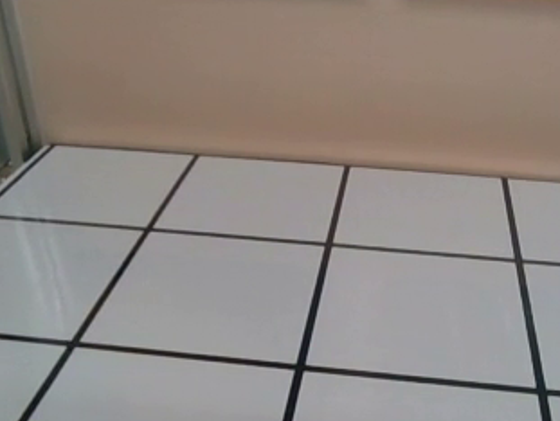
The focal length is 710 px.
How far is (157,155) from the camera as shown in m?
0.48

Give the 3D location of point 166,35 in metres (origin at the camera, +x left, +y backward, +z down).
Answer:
(0.074, -0.490, -0.114)

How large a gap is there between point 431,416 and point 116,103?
1.119ft

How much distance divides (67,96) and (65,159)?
65 millimetres

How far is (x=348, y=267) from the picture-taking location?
0.36 meters

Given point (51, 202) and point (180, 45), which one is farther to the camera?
point (180, 45)

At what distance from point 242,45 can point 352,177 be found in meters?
0.12

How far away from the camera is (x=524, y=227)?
15.51 inches

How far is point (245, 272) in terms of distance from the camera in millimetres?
359

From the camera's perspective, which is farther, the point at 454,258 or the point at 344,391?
the point at 454,258

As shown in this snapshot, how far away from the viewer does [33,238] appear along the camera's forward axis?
0.39 metres

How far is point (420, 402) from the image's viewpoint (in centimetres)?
27.5

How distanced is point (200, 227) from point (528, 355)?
0.19 meters

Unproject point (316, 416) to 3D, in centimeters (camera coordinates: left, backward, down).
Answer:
(-1.4, -26.9, 8.0)

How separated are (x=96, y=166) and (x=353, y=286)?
20.7 cm

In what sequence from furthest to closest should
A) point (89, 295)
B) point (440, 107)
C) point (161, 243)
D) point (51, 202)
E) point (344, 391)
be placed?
point (440, 107), point (51, 202), point (161, 243), point (89, 295), point (344, 391)

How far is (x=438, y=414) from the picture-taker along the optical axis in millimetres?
268

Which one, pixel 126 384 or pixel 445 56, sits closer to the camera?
pixel 126 384

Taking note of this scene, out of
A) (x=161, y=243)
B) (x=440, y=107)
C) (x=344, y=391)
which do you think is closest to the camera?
(x=344, y=391)

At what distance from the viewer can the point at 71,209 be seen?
0.42 m

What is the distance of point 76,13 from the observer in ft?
1.63

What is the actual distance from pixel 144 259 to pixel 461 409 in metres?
0.18

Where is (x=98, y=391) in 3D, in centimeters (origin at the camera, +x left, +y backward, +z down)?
(7.3, -28.5, 7.3)
